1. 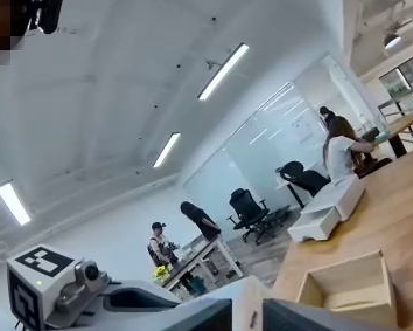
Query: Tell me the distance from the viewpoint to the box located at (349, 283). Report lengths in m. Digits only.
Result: 0.22
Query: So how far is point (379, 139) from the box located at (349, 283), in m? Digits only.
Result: 1.66
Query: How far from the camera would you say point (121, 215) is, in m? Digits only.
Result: 4.30
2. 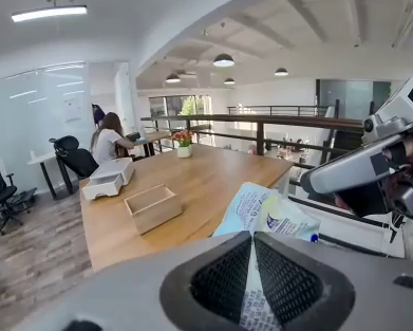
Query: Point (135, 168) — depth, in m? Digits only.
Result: 1.10
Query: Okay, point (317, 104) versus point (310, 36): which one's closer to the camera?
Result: point (310, 36)
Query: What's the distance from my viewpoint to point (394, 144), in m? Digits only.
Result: 0.08
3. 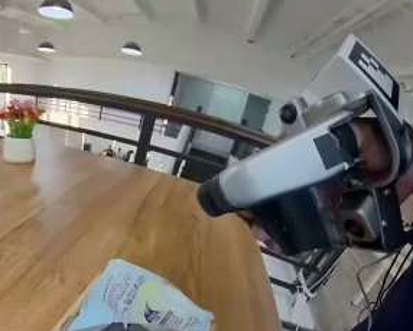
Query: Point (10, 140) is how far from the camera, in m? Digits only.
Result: 0.47
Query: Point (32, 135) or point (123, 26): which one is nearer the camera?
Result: point (32, 135)
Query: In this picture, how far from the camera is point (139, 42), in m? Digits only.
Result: 5.69
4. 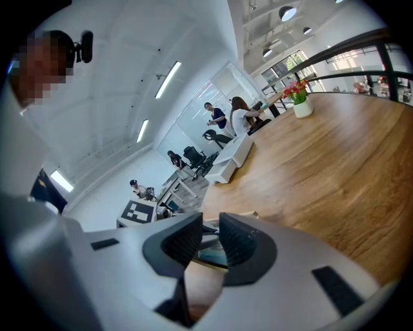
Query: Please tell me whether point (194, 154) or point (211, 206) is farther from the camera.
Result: point (194, 154)
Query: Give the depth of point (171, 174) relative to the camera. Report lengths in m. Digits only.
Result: 4.69
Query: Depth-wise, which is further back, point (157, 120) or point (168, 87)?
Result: point (157, 120)
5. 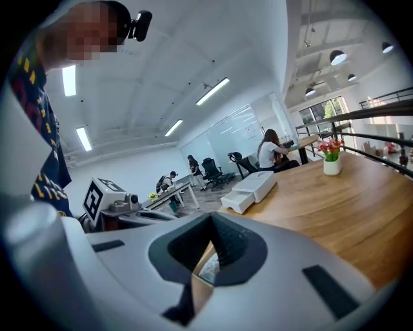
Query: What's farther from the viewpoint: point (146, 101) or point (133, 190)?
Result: point (133, 190)
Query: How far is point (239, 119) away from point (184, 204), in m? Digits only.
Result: 3.59
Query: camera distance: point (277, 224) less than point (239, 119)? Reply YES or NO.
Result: YES.
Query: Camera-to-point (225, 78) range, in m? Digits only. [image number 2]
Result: 6.83
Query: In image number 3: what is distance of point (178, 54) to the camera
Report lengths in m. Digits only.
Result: 5.93
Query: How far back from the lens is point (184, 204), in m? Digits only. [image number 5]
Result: 3.09
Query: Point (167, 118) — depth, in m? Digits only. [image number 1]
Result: 4.39
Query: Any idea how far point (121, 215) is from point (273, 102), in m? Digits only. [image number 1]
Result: 4.43
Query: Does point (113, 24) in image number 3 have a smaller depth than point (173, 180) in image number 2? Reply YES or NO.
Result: NO.
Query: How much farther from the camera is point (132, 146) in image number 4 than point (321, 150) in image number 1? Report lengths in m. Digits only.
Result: 0.66
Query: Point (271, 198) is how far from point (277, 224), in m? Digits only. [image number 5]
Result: 0.20
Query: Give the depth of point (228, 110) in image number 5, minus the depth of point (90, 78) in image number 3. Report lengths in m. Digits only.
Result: -2.36
